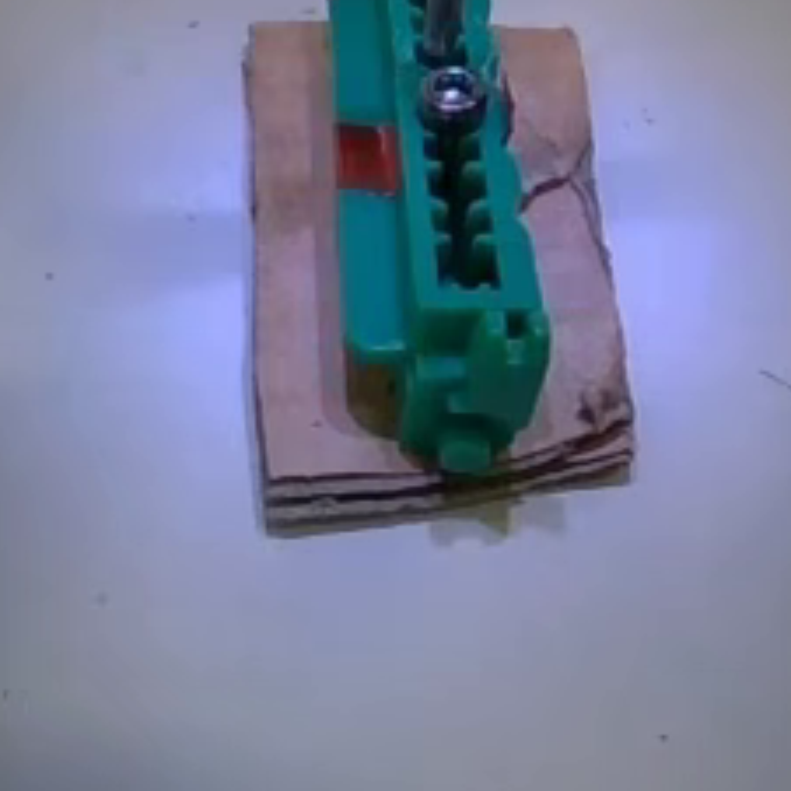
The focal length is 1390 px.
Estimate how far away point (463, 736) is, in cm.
8.7
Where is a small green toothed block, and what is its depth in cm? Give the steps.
Pixel: (432, 243)
Opposite edges: (338, 197), (520, 185)
Apparent size = √((520 - 338)² + (197 - 185)²) = 182 px
Real size ≈ 1.3 cm
Depth = focal length · real size / apparent size = 1390 · 1.3 / 182 = 9.9 cm
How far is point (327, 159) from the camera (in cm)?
11.0
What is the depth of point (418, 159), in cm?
9.7
